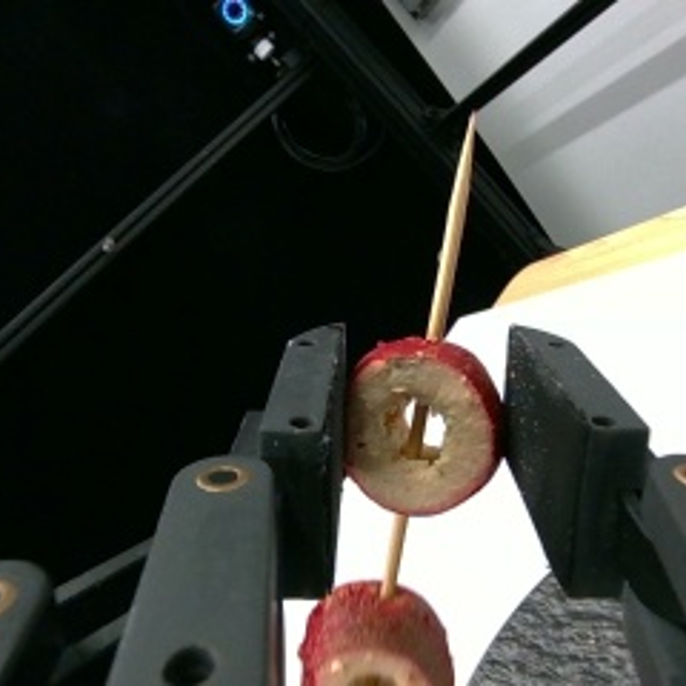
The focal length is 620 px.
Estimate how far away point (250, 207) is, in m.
1.406
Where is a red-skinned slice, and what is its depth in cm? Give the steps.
Location: (415, 370)
Opposite edges: (423, 338), (423, 513)
Size in the image = 513 − 338 = 175 px
Actual size ≈ 3.2 cm
Distance = focal length × actual size ÷ size in the image = 620 × 3.2 ÷ 175 = 11.3 cm
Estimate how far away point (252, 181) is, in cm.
141.6
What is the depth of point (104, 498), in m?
1.192
